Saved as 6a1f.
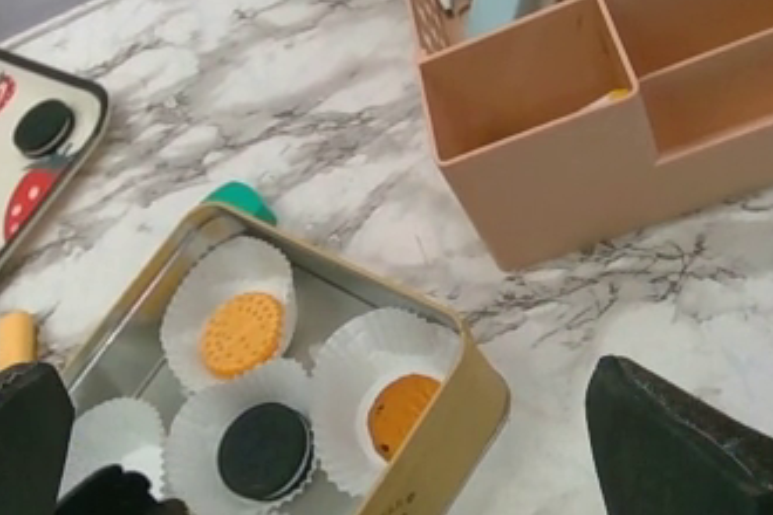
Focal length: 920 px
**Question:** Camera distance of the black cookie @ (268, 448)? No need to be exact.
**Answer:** Roughly 0.42 meters.

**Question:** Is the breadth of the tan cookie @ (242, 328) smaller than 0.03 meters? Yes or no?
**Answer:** No

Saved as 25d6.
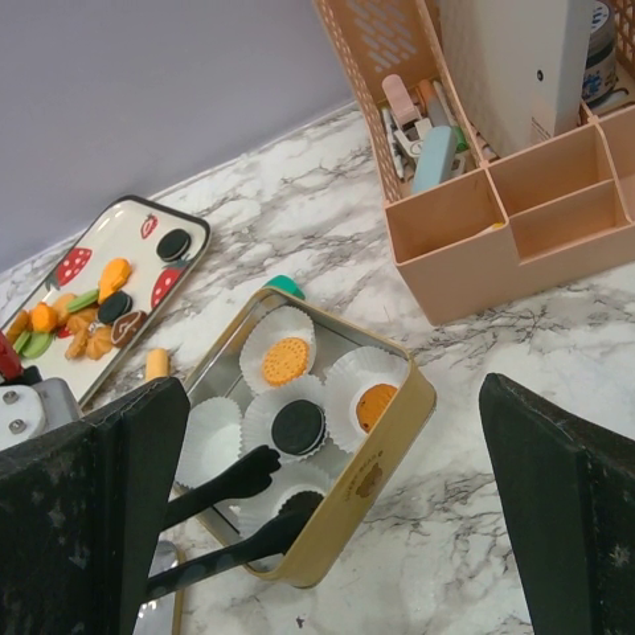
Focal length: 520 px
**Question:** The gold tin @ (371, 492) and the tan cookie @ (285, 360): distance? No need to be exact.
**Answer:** My estimate is 0.15 meters.

